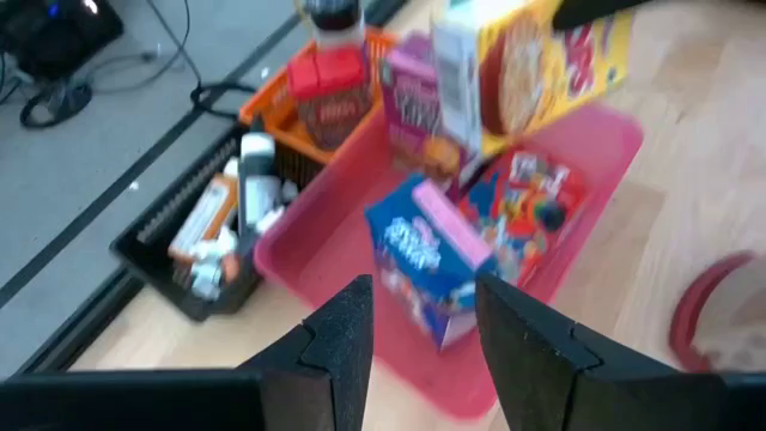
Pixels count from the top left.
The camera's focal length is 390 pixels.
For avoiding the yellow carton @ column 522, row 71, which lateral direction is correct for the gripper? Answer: Left
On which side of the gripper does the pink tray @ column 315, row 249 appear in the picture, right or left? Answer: Left
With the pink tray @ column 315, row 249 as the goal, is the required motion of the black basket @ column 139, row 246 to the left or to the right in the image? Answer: Right
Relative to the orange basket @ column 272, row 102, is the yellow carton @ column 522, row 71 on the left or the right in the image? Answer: Right
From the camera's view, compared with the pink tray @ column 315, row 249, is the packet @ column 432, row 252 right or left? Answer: Right
